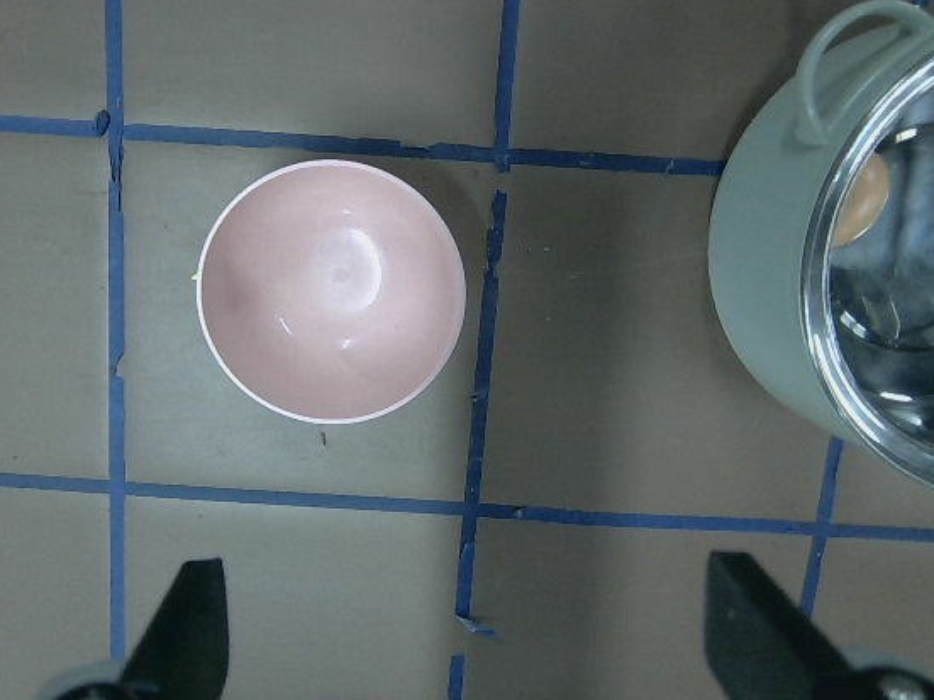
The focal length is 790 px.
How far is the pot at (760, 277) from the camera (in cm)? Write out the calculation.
Physical size ≈ 20.2 cm
Opposite edges: (822, 27), (822, 427)
Apparent size = 427 − 27 = 400 px
Distance from the camera = focal length × physical size / apparent size = 790 × 20.2 / 400 = 39.9 cm
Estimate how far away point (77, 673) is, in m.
0.558
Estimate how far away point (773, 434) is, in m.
0.520
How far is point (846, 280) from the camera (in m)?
0.459
